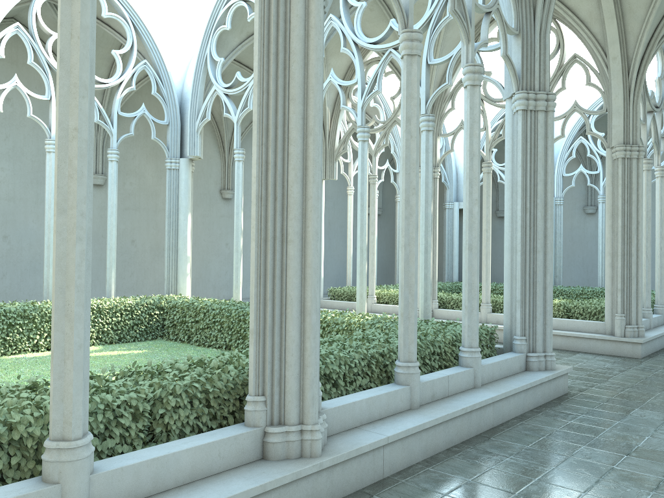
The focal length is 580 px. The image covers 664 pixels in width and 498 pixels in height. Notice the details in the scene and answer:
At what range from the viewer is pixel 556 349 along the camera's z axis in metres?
11.8

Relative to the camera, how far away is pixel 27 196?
49.0 ft

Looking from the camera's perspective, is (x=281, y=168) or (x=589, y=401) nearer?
(x=281, y=168)

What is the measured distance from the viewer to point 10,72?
14617mm

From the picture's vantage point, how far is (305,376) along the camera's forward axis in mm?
4225

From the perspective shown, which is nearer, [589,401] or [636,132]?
[589,401]

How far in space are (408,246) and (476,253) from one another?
131cm

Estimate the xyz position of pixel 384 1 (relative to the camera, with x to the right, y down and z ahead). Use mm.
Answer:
(1197, -5602, 13023)

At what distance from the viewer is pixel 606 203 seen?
11505 millimetres

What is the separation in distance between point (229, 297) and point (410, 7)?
15.3 m

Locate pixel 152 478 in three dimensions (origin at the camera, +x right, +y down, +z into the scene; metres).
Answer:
(-1.09, 1.39, 3.49)

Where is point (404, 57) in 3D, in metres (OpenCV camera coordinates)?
(0.71, -1.89, 5.67)

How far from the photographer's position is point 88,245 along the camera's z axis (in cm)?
325

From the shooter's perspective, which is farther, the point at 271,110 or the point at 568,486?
the point at 568,486

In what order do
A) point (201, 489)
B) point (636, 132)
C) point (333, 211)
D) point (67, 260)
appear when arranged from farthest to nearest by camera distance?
point (333, 211) → point (636, 132) → point (201, 489) → point (67, 260)

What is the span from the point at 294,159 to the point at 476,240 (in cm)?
310

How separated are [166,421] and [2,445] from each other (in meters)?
1.01

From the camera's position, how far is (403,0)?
227 inches

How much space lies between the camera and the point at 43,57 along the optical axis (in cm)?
1119

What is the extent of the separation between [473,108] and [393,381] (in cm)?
322

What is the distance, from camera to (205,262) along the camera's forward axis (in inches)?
752

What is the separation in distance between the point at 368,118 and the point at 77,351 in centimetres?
1818

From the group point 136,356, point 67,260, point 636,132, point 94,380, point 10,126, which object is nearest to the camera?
point 67,260
